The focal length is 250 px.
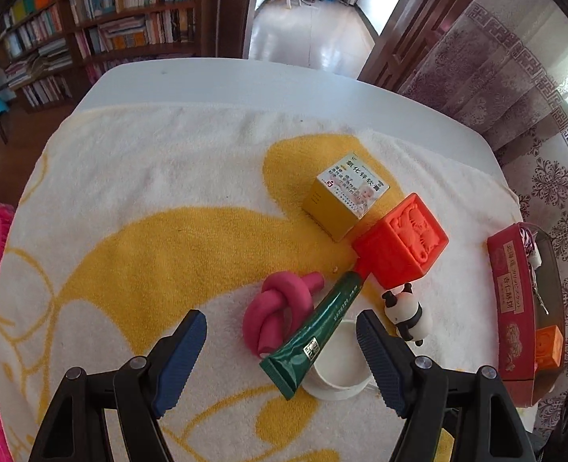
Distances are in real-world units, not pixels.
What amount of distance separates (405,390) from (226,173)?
20.7 centimetres

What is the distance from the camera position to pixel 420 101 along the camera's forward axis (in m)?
0.456

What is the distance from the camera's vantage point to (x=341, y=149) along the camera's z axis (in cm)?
25.1

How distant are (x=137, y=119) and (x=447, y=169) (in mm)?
410

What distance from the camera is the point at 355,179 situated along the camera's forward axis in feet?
0.599

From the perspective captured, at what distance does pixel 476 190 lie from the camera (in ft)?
0.953

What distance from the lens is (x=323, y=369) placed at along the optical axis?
13.9 centimetres

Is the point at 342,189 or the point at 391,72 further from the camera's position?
the point at 391,72

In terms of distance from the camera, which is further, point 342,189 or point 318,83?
point 318,83

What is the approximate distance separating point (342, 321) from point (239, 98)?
10.53 inches

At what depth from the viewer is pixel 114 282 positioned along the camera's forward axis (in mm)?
157

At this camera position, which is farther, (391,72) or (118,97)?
(391,72)

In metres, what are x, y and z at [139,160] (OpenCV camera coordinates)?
(-0.141, -0.072, 0.203)

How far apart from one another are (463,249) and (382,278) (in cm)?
14.0

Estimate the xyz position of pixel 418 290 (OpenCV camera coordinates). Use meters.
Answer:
(0.128, 0.055, 0.204)

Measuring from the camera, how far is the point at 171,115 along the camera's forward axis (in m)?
0.234

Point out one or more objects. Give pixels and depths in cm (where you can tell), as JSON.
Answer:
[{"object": "pink knotted toy", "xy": [277, 314], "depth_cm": 15.6}, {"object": "orange cube", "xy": [401, 242], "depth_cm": 16.1}, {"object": "green tube", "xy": [319, 328], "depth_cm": 13.2}, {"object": "yellow box", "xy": [343, 198], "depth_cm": 17.3}, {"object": "white cup", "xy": [337, 382], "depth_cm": 13.6}, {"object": "red tin", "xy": [512, 302]}]

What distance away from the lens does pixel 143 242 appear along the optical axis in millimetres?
174
